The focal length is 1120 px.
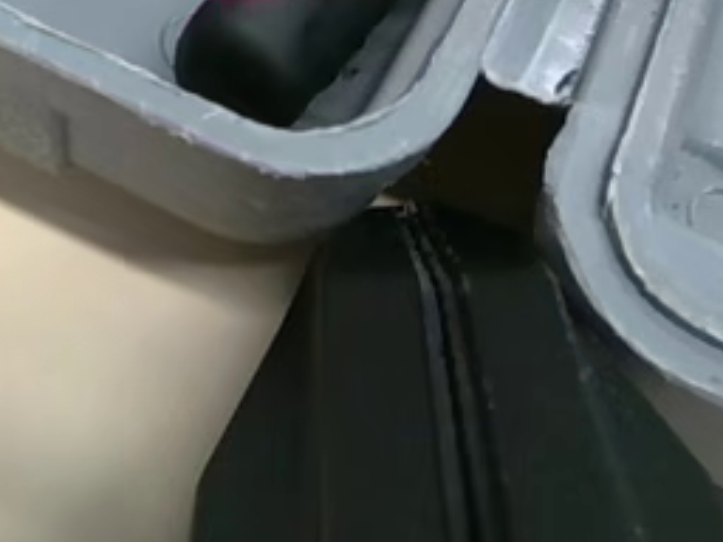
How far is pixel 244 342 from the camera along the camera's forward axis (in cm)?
9.7

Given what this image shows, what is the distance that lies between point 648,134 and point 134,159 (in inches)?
1.47

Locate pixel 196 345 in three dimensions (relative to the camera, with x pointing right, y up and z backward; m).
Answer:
(-0.014, -0.006, -0.096)

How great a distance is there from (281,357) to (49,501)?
0.096 ft

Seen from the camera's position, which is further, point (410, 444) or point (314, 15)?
point (314, 15)

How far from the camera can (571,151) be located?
80mm

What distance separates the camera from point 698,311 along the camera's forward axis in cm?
7.6

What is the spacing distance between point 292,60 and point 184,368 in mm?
28

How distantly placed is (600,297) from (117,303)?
4.2cm

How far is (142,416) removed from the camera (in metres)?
0.09

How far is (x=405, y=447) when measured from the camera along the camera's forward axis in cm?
6.5

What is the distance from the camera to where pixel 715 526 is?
0.215ft

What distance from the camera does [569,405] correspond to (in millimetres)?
66

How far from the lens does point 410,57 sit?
8.4cm

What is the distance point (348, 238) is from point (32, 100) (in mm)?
25

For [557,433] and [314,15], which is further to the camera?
[314,15]

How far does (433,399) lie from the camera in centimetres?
6.7

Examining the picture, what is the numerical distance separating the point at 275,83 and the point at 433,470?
0.119 feet

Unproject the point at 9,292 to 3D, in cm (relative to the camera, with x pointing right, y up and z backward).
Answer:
(-3.0, -0.2, -9.6)

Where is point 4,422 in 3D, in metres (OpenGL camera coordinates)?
(-0.029, -0.012, -0.092)
